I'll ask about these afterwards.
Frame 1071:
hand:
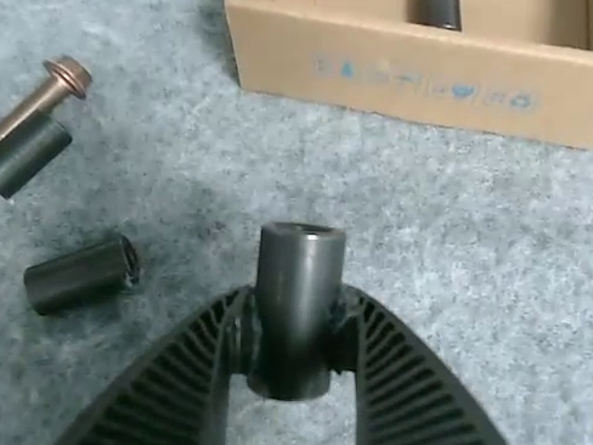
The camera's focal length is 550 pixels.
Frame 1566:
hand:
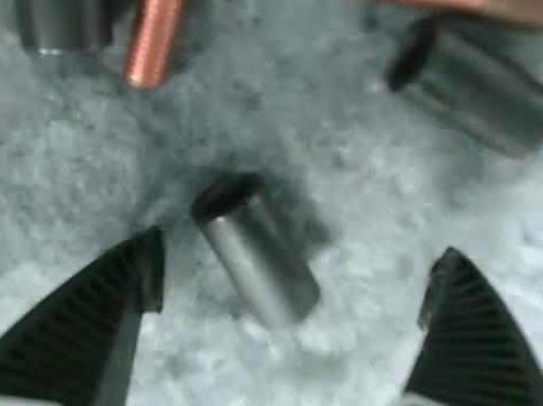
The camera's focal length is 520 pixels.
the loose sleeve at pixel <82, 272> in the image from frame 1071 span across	0.02 m.
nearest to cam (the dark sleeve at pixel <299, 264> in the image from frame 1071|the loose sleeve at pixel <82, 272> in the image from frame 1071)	The dark sleeve.
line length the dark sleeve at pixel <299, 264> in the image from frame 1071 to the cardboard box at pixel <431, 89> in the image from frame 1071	0.12 m.
